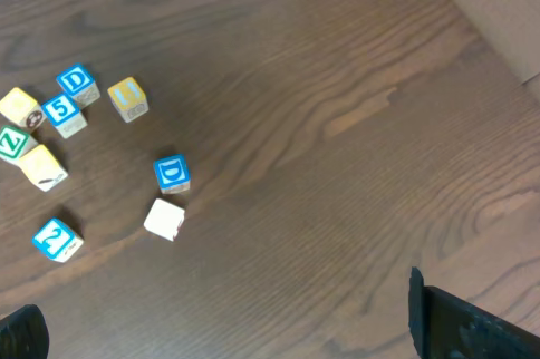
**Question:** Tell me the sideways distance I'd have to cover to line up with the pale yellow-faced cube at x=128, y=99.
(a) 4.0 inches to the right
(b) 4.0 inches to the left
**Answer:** b

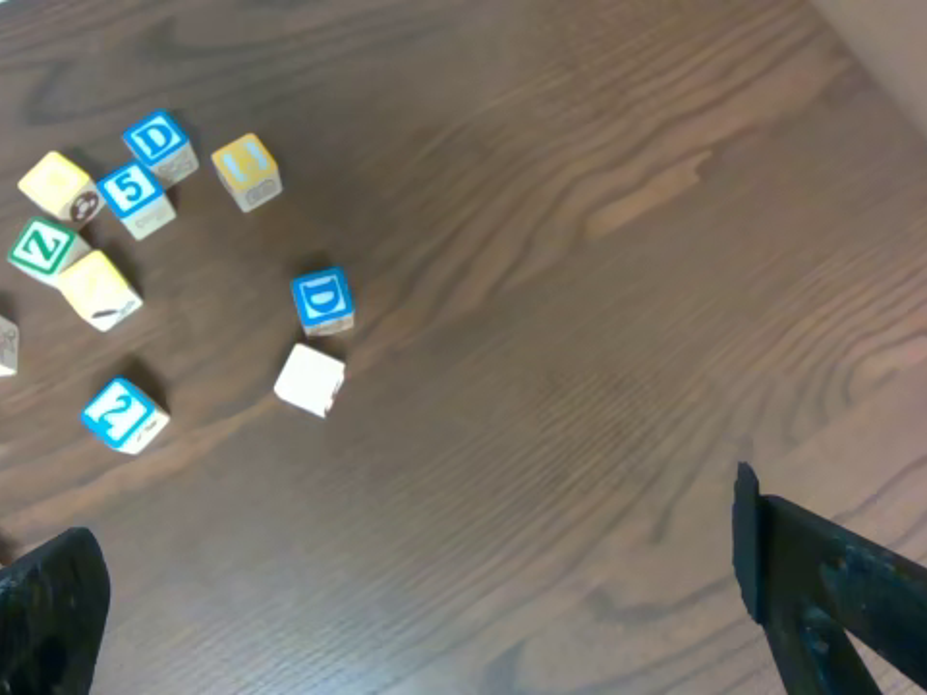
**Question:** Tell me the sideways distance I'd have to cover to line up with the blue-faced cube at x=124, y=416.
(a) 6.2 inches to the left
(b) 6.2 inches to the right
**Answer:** a

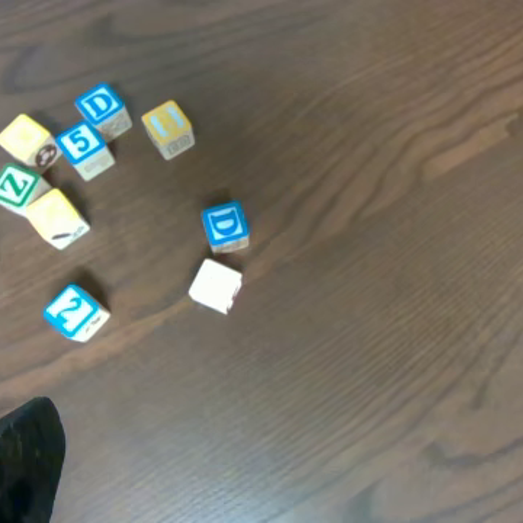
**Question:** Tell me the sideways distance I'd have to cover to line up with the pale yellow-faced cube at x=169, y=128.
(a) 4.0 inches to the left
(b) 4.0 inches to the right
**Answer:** a

